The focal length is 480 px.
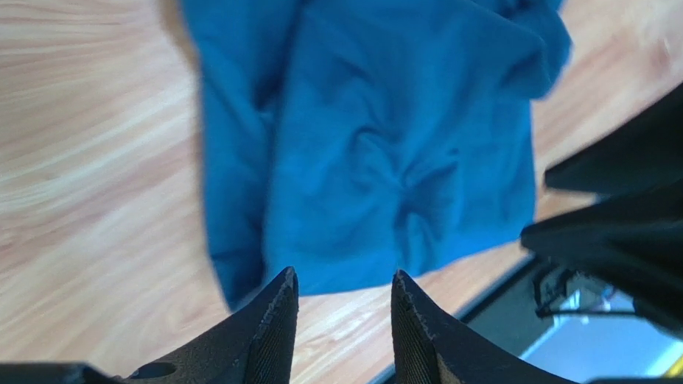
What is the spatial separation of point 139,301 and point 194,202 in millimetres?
65

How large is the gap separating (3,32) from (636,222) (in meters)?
0.249

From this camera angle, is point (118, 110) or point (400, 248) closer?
point (118, 110)

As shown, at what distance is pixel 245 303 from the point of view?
27.9cm

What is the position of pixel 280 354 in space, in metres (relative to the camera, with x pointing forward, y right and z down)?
(0.104, -0.013, 0.036)

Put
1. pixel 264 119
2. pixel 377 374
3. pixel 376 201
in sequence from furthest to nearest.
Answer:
1. pixel 377 374
2. pixel 376 201
3. pixel 264 119

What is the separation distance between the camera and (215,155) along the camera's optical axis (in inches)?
9.85

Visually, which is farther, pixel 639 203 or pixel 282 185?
pixel 282 185

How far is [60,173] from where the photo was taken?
22.2 cm

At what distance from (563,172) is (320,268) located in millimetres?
131

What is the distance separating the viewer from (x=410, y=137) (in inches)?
10.52

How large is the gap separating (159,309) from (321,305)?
4.59 inches

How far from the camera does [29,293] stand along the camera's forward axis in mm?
234

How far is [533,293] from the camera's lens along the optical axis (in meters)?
0.504

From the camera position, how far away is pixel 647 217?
0.158 meters

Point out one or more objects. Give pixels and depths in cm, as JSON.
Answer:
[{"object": "shirt", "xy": [388, 114], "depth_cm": 26.3}]

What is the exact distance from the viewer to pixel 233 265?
0.272 m

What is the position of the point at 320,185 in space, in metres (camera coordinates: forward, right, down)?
(0.253, -0.011, -0.003)
